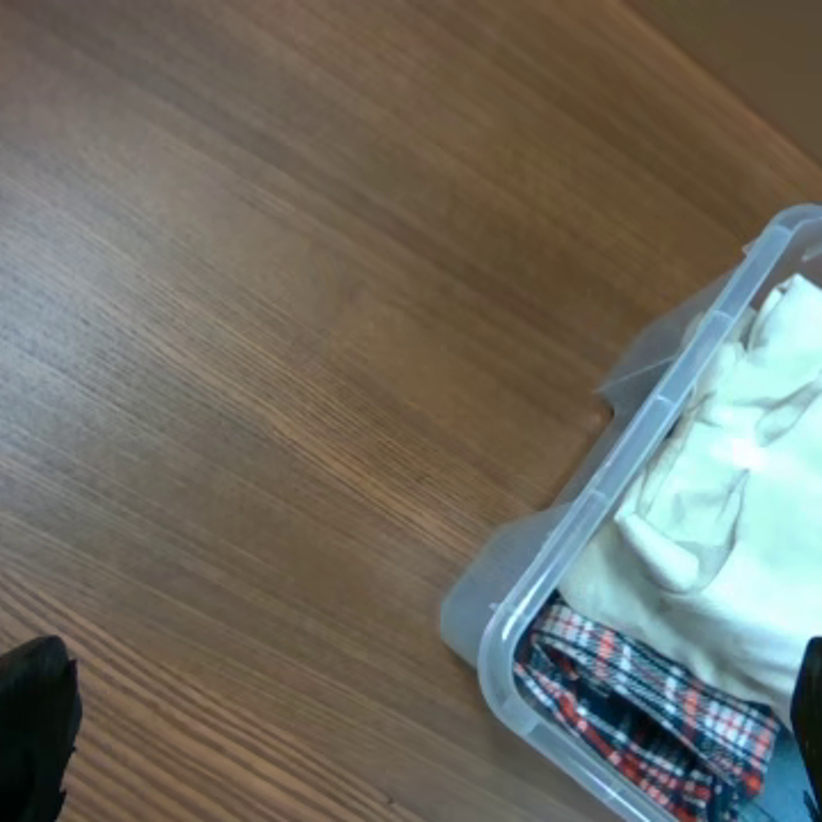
To center the gripper on the plaid cloth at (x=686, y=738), go left or right? Right
What's the camera depth reading for the plaid cloth? 0.353 m
How far above or below the gripper's pointing line is the plaid cloth in the wrist camera image? 0.223 m down
